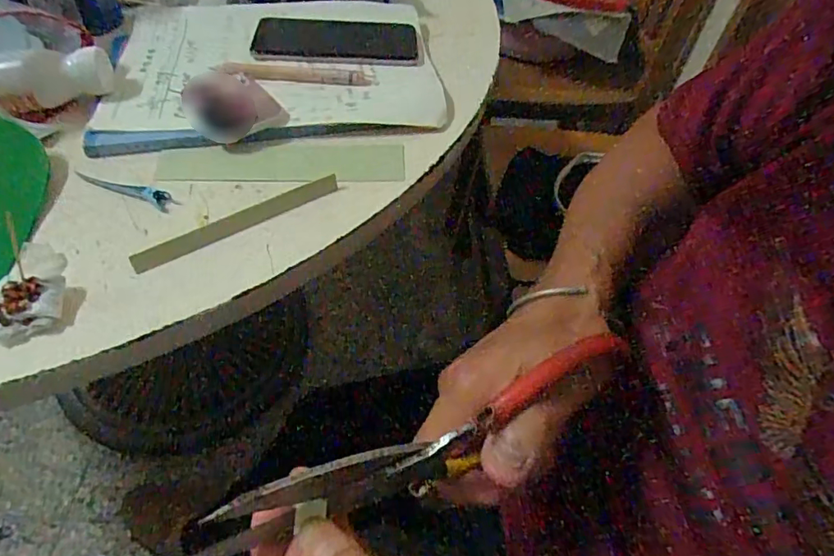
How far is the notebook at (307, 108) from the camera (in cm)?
49.8
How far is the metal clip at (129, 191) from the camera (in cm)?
38.1
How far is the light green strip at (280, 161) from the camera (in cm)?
41.1
